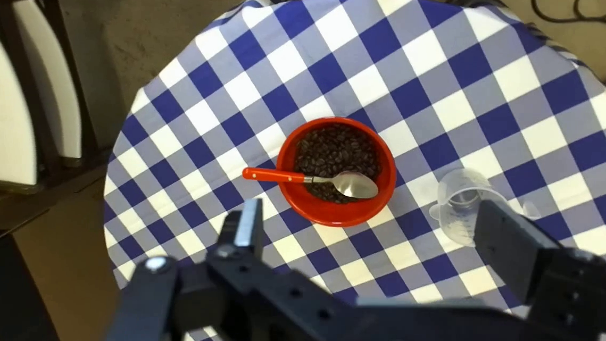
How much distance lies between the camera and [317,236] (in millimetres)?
651

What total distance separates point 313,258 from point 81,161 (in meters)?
0.844

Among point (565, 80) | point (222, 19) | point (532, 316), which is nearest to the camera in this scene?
point (532, 316)

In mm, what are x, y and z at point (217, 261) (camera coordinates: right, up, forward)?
(-24, -26, 110)

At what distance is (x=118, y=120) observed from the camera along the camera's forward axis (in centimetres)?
160.9

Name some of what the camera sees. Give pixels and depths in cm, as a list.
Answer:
- beans [337, 151]: 56.8 cm

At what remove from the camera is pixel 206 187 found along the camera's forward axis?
0.659m

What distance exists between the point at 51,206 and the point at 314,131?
105.7cm

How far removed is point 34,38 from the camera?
0.960m

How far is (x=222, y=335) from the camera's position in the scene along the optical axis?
114 mm

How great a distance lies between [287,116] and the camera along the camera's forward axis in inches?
22.80

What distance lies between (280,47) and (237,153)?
180 millimetres

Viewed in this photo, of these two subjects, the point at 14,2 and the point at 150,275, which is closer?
the point at 150,275

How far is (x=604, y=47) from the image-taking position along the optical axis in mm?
1132

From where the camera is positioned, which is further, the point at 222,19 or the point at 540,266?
the point at 222,19

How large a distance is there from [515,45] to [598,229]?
28.6cm

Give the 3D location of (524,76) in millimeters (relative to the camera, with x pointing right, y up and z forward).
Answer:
(278, 119, 497)

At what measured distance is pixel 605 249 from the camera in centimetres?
56.2
